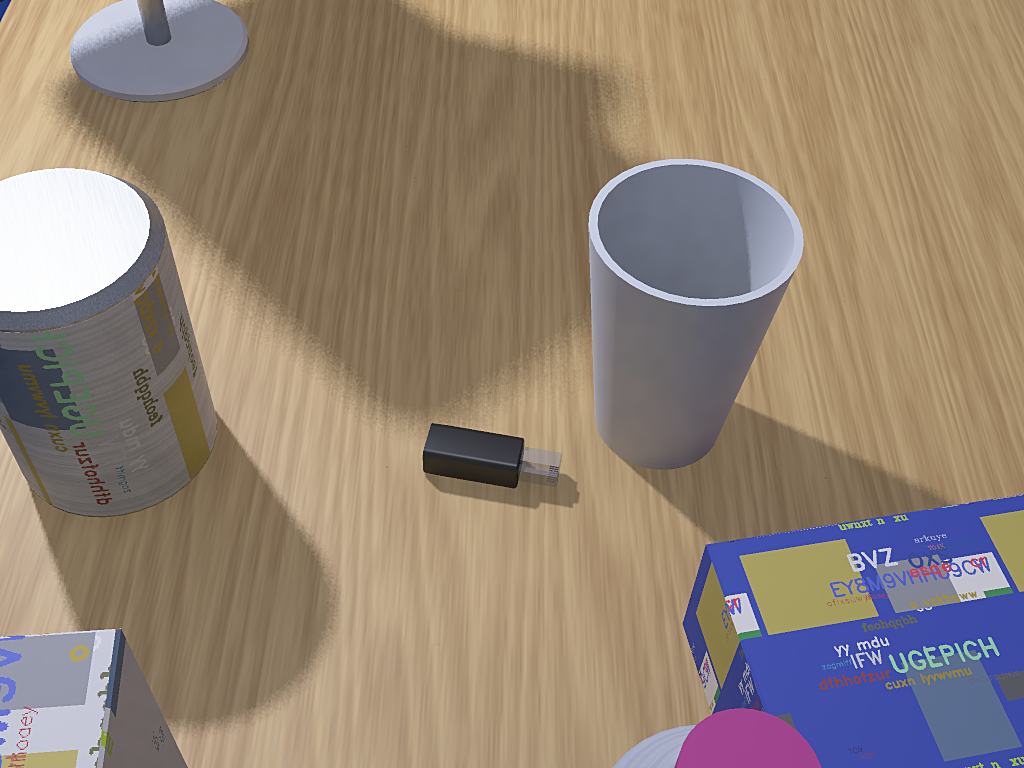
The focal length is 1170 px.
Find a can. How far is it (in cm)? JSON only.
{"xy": [96, 346], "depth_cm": 36.4}
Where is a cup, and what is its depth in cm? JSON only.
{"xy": [670, 340], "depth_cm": 38.5}
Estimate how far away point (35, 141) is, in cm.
56.9
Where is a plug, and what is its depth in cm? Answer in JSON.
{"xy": [487, 457], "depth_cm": 43.8}
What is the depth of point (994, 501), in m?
0.383
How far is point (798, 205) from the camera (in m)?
0.556
